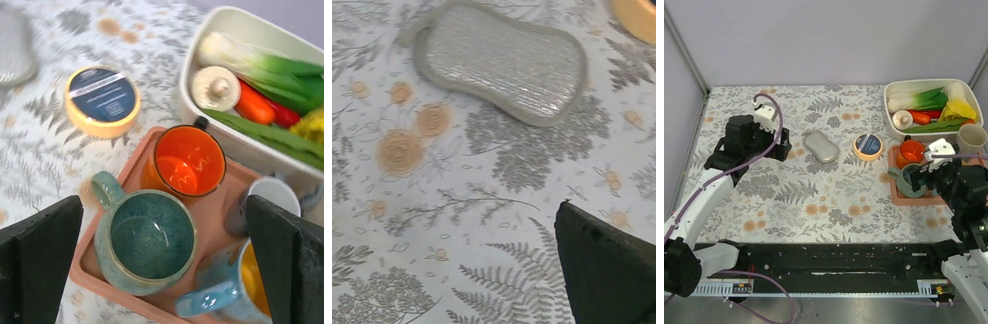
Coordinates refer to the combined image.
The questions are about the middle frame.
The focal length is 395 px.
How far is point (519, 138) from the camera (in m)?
0.351
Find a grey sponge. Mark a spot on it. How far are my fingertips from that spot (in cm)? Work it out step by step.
Where the fingertips would meet: at (437, 209), depth ≈ 14.9 cm
Grey sponge: at (501, 59), depth ≈ 34.6 cm
Ahead = object depth - fingertip depth = 34.6 - 14.9 = 19.7 cm
Right of the fingertips ≈ 5.4 cm
Down from the fingertips ≈ -10.7 cm
Total distance = sqrt(ahead^2 + right^2 + down^2) = sqrt(19.7^2 + 5.4^2 + (-10.7)^2) = 23.1 cm
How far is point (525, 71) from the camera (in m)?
0.344
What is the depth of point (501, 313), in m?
0.322
